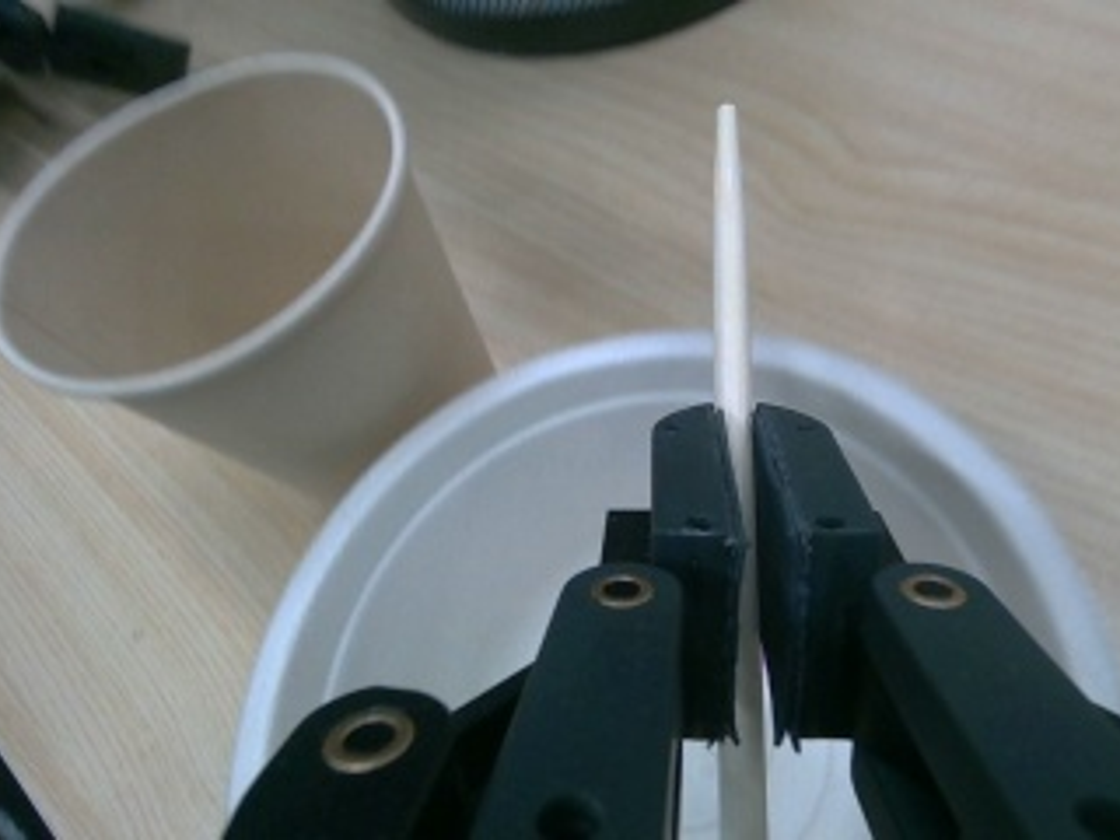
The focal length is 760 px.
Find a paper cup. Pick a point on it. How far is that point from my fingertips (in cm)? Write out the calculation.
Where the fingertips would meet: pixel (730, 464), depth ≈ 11.2 cm
Paper cup: pixel (225, 292), depth ≈ 16.9 cm
Forward = object depth - fingertip depth = 16.9 - 11.2 = 5.7 cm
Right of the fingertips ≈ -10.8 cm
Down from the fingertips ≈ -3.5 cm
Distance = √(forward² + right² + down²) = √(5.7² + (-10.8)² + (-3.5)²) = 12.7 cm
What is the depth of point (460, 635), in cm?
15.6
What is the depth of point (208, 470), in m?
0.21
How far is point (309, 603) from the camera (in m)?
0.13
